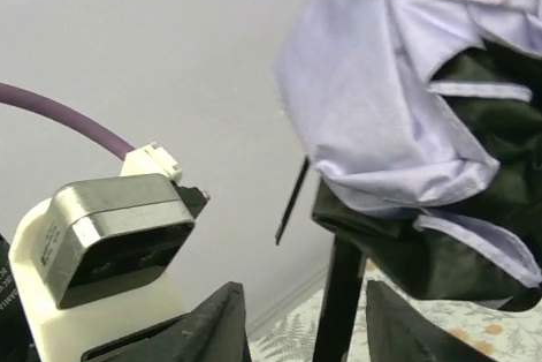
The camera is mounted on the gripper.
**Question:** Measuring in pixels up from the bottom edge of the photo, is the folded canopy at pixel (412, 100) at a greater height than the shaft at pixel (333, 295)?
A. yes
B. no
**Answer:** A. yes

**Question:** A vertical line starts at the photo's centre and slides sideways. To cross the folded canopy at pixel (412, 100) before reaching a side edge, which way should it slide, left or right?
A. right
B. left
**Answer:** A. right

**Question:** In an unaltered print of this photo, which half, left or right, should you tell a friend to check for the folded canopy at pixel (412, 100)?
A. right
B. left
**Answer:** A. right

